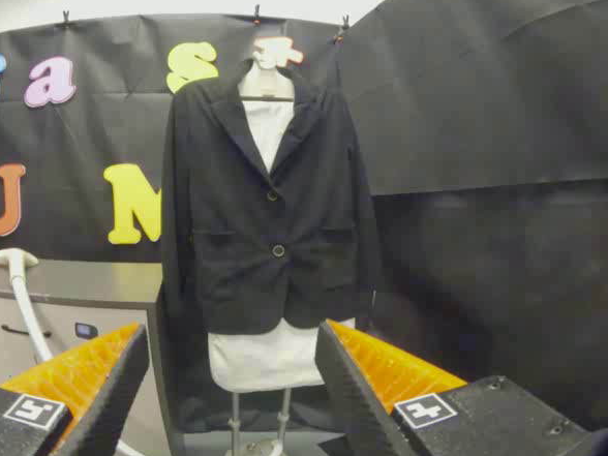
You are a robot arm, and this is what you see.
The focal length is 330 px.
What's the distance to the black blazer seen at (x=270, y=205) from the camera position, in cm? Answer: The black blazer seen at (x=270, y=205) sits about 69 centimetres away.
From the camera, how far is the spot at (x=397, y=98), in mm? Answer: About 922 millimetres from the camera.
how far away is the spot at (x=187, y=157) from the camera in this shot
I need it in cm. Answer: Approximately 64 centimetres.
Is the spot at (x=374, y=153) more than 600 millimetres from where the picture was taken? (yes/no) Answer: yes
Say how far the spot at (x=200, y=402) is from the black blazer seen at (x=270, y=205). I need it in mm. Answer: About 1072 millimetres.
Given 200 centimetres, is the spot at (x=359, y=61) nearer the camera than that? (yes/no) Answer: yes
